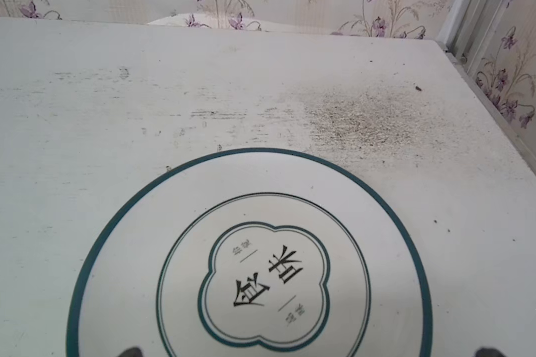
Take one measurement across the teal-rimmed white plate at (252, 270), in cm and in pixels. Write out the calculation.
True span ≈ 17.5 cm
Edges: (70, 312), (430, 312)
Apparent span = 430 - 70 = 360 px
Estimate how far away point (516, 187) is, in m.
0.27
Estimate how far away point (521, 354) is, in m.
0.18
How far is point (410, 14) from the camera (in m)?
0.45
